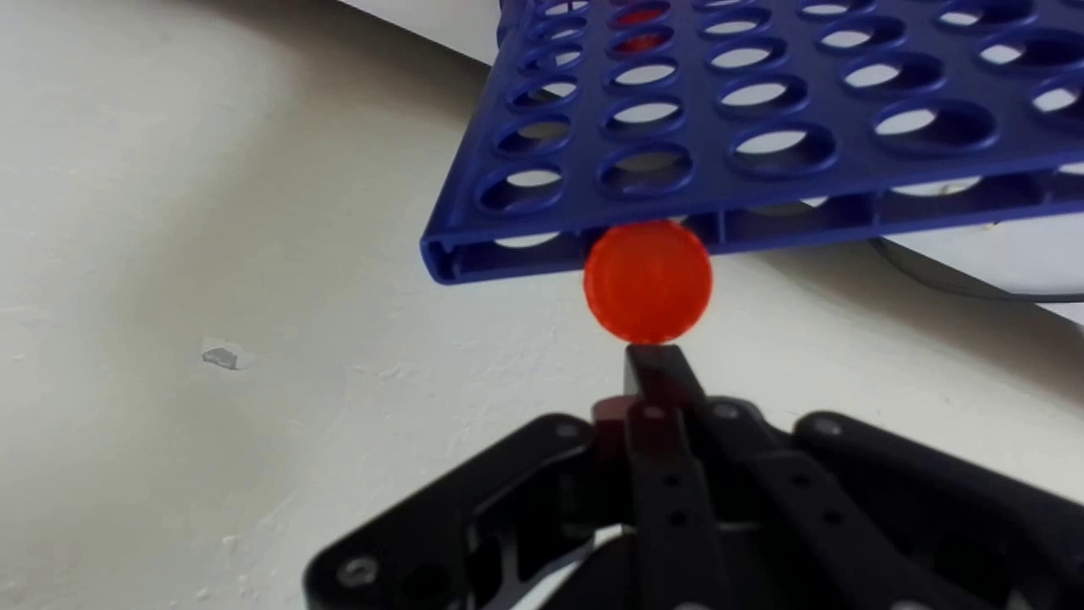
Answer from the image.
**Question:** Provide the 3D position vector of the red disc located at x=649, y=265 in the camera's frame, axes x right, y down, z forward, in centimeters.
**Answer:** [2.5, -1.0, 15.0]

